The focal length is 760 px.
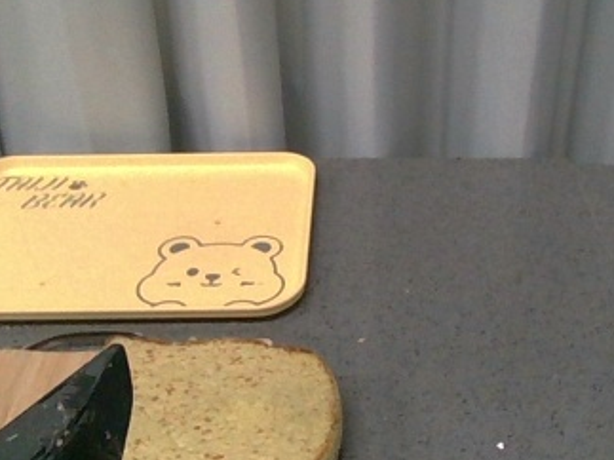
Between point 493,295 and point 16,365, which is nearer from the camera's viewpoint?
point 16,365

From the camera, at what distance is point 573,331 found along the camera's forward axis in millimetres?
500

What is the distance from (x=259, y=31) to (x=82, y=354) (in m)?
0.332

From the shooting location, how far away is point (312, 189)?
2.190ft

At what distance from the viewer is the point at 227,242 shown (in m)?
0.614

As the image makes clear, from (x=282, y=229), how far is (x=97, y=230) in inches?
6.01

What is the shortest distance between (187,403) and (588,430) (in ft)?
0.747

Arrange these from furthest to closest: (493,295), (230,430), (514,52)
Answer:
(514,52) > (493,295) > (230,430)

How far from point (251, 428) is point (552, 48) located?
45.0 cm

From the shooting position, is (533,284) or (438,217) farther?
(438,217)

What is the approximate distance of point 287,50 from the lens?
2.325 ft

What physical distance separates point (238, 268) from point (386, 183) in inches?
7.19

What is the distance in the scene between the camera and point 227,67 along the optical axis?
687mm

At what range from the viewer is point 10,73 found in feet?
2.345

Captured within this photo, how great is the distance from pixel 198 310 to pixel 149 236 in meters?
0.122

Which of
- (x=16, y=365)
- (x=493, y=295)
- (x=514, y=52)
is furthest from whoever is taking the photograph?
(x=514, y=52)

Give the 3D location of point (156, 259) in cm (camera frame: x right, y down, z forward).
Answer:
(-11.5, 2.2, 59.8)

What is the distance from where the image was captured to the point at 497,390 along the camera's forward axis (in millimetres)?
460

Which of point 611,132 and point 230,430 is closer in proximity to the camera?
point 230,430

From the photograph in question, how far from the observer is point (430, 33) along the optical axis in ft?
2.260

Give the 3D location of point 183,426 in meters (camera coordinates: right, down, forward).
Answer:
(-0.065, 0.104, 0.413)

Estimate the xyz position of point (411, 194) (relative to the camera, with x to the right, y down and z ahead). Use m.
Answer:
(0.094, -0.032, 0.673)

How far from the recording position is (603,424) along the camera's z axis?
0.432 metres
